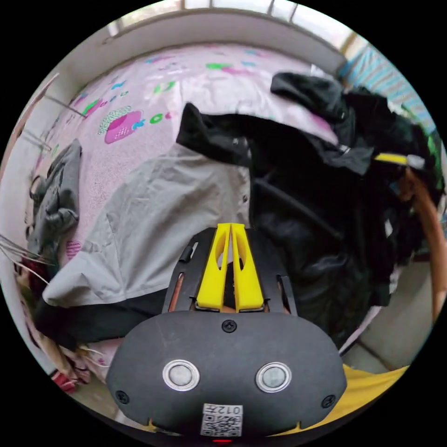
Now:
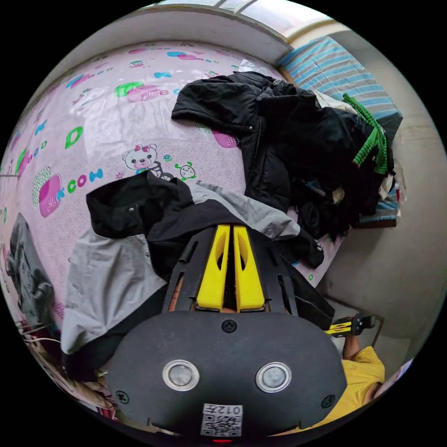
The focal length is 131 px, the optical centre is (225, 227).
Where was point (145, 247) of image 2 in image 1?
[245, 187]
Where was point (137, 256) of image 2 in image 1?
[228, 198]
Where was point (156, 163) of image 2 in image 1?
hidden
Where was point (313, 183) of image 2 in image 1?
[394, 185]
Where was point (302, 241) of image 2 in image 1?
[390, 245]
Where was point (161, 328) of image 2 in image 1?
on the gripper
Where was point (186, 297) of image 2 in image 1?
on the gripper
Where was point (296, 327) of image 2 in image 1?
on the gripper
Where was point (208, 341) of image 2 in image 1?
on the gripper
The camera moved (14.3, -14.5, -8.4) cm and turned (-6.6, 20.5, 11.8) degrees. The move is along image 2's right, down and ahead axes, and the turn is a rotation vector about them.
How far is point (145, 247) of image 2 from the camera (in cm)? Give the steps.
Match in image 1: (245, 187)
Lens distortion: too large to triangulate
Estimated depth ≈ 29.9 cm
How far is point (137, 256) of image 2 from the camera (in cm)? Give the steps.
Match in image 1: (228, 198)
Lens distortion: too large to triangulate
Estimated depth ≈ 28.6 cm
